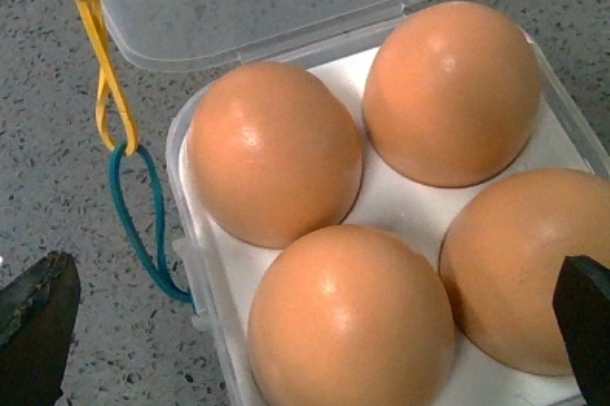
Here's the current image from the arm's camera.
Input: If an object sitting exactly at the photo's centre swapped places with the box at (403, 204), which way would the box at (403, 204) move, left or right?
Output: Left.
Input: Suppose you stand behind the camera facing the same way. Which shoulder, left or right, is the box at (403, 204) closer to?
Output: Right.
